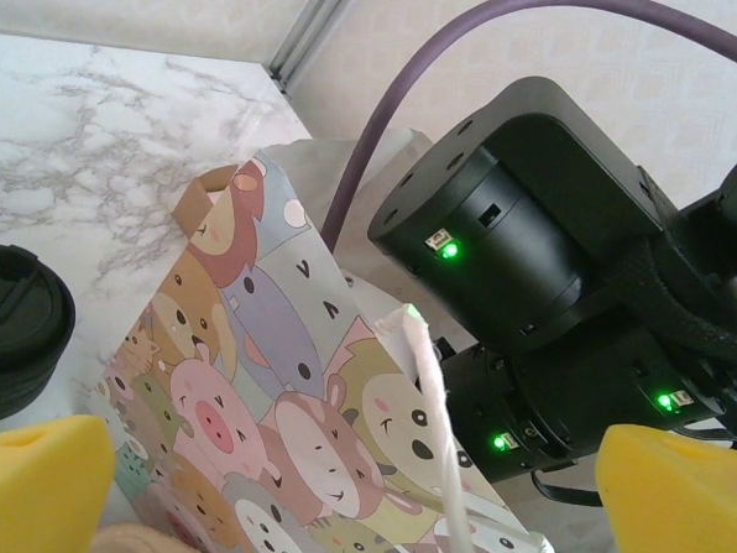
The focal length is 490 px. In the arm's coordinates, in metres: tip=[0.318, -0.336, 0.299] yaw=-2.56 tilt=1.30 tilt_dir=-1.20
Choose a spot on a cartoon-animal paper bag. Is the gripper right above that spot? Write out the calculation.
Cartoon-animal paper bag: at (271, 429)
Where the gripper would land: below the image
Offset right in the image ≈ 0.026 m
Offset up in the image ≈ 0.044 m
Image right, in the arm's axes = (cos(yaw), sin(yaw)) = (cos(-2.56), sin(-2.56)) = (-0.836, -0.549)
Image up, in the arm's axes = (-sin(yaw), cos(yaw)) = (0.549, -0.836)
Move = offset right × image right + offset up × image up = 0.026 × (-0.836, -0.549) + 0.044 × (0.549, -0.836) = (0.002, -0.051) m
New position = tip + move = (0.318, -0.336) + (0.002, -0.051) = (0.320, -0.387) m
Length of the move = √(0.002² + (-0.051)²) = 0.051 m
Lined up (within 0.02 m)? 0.051 ≥ 0.02, so no
